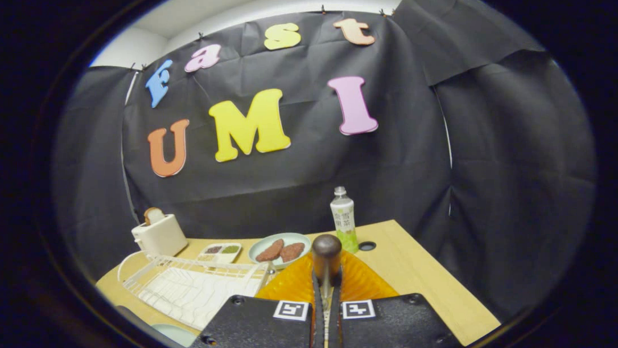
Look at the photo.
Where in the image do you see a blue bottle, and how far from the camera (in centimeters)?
not found
Which is the far one, the spot at (476,234) or the spot at (184,167)?
the spot at (184,167)
Compute the depth of the pale green dish at (279,248) in camera coordinates. Report lengths in centimeters.
51.6cm
How far into the scene is the wooden table at (413,271), counting from the camera (centimeters)?
27.6cm
